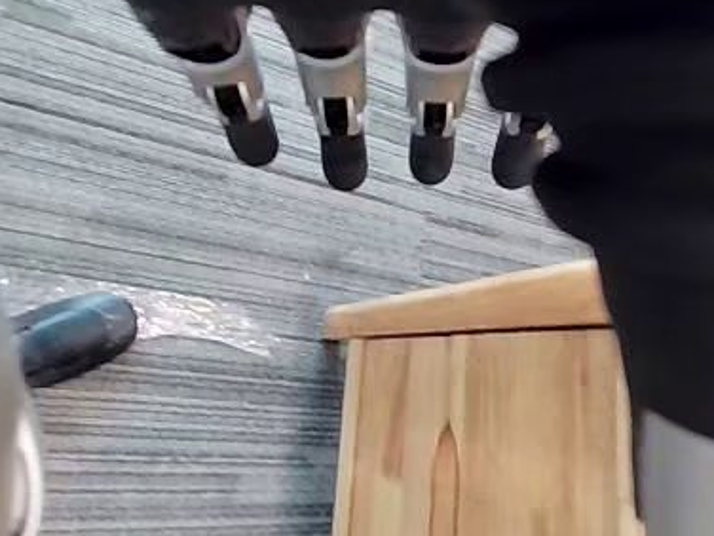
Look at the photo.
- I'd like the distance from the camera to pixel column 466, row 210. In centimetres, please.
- 74.2 centimetres.
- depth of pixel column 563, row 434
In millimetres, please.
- 307 millimetres.
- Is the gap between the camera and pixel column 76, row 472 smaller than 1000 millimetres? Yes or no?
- Yes.
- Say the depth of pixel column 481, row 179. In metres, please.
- 0.755 metres.
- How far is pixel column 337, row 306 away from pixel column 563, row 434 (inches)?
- 13.9 inches.
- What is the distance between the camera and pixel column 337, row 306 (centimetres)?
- 63.2 centimetres.
